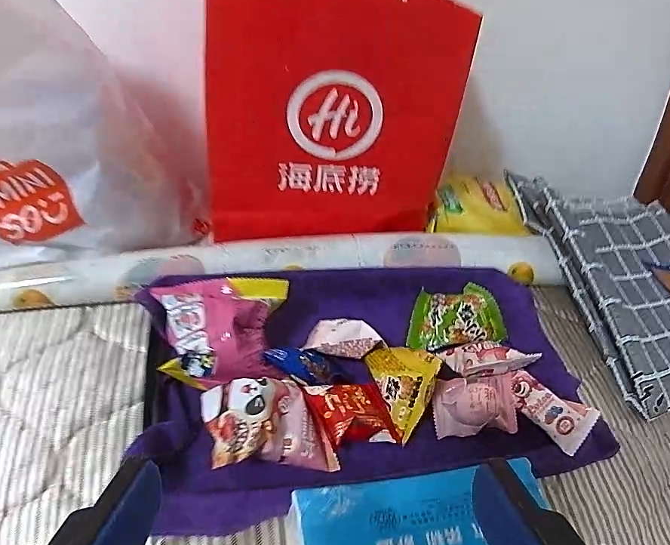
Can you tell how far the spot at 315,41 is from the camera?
348 millimetres
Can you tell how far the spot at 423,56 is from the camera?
364 millimetres
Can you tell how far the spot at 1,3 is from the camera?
216 millimetres
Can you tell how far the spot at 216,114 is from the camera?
378 millimetres
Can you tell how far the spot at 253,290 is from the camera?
352 millimetres
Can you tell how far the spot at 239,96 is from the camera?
371 millimetres
